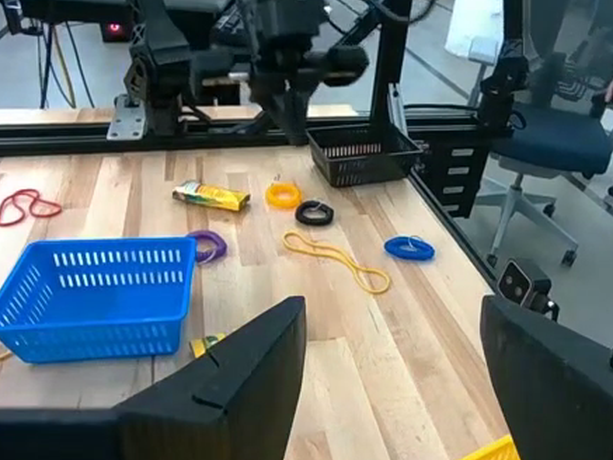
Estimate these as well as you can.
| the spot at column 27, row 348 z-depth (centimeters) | 39 |
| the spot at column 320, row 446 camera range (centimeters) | 35 |
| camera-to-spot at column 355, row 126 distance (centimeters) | 75 |
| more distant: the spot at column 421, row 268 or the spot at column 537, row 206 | spot at column 537, row 206 |
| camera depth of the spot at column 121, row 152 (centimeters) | 73 |
